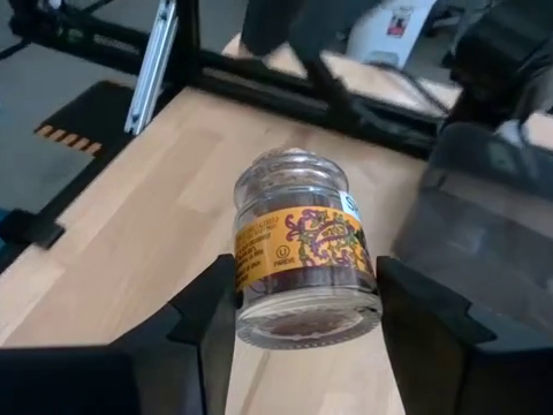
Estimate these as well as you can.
The z-distance from the camera to point <351, 128> is 18in.
Between point <115, 117> and point <398, 190>, the one that lies farther from the camera is point <115, 117>.
Point <212, 303> is at a depth of 3in.
